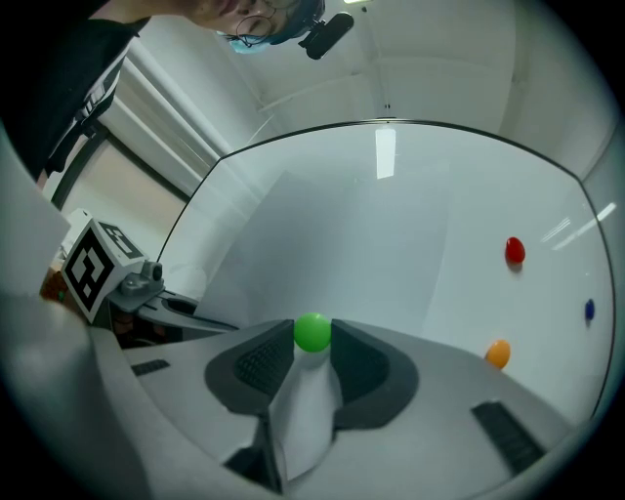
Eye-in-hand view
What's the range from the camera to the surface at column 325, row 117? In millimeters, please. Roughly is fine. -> ~1388 mm.
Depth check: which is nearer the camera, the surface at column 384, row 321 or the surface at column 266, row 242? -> The surface at column 384, row 321.
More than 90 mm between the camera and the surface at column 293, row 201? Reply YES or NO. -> YES.
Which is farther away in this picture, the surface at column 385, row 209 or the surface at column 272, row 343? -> The surface at column 385, row 209.
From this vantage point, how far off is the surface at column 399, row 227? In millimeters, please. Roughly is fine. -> ~141 mm.
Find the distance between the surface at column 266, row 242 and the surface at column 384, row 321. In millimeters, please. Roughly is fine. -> ~168 mm.
